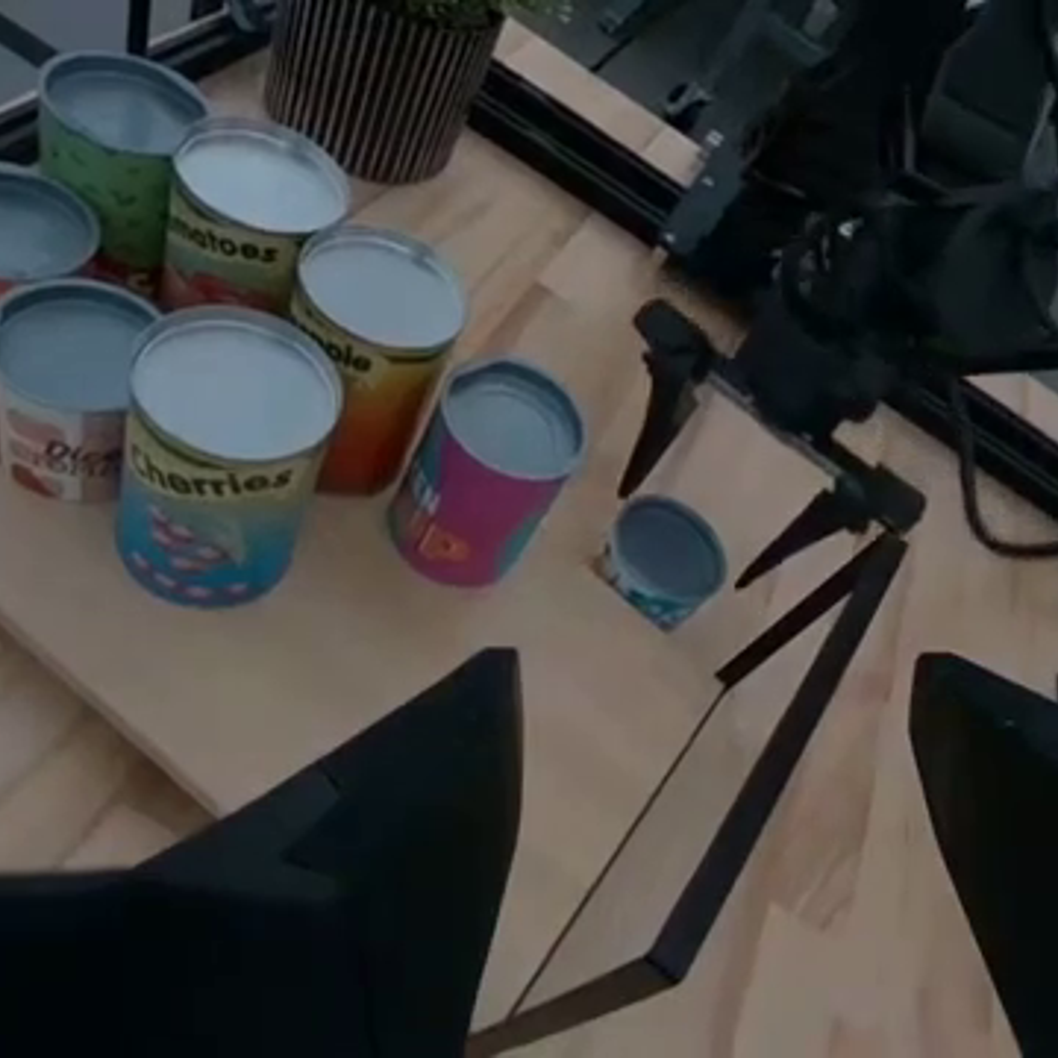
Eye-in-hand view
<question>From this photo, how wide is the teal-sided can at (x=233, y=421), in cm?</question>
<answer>Around 5.9 centimeters.</answer>
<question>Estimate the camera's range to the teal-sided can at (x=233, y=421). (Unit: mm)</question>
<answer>Around 309 millimeters.</answer>
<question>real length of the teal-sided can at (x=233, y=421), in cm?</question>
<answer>Around 11.4 centimeters.</answer>
